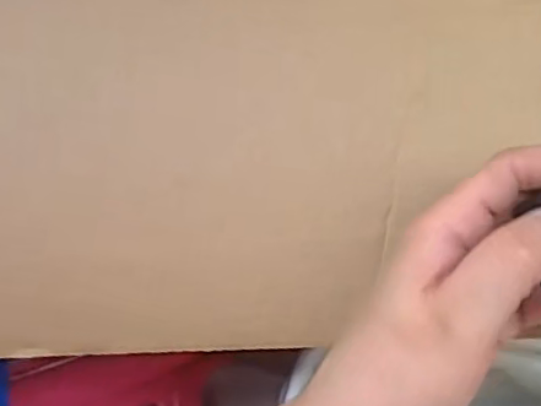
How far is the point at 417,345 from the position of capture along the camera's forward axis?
0.205 metres

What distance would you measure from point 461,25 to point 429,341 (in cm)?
16.8

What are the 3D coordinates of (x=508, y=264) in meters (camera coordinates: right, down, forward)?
(0.069, 0.018, 0.195)

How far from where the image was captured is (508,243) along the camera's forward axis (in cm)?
19.7

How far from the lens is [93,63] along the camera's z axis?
0.683 m

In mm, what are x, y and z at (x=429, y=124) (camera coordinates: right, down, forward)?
(74, -36, 310)

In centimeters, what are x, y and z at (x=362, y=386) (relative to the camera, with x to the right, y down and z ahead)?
(2.9, 5.5, 21.3)

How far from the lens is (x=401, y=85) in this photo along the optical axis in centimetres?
31.6

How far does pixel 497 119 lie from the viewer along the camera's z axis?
300 millimetres

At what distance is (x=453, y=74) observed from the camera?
309mm

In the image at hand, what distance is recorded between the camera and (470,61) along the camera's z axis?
0.306 meters

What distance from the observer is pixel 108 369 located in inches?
31.35

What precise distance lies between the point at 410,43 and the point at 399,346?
0.531 ft

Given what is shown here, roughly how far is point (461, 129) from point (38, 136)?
1.578 ft

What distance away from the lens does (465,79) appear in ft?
1.005
